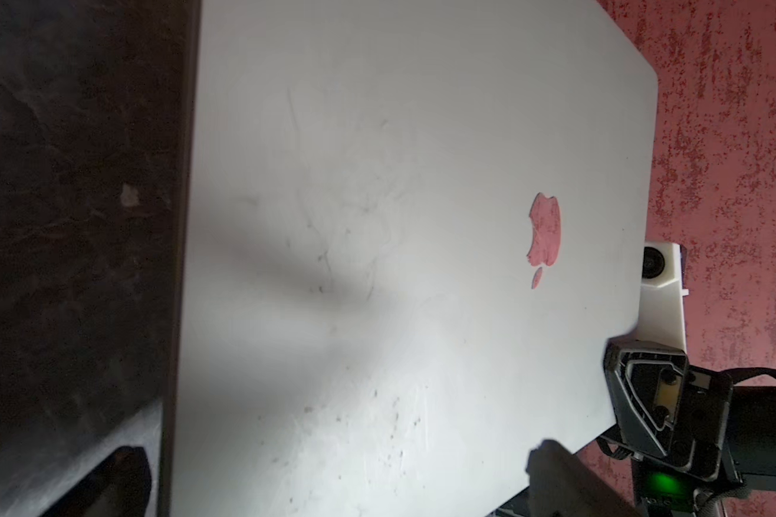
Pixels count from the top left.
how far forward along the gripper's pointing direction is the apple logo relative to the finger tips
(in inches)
4.4
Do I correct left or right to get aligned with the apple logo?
right
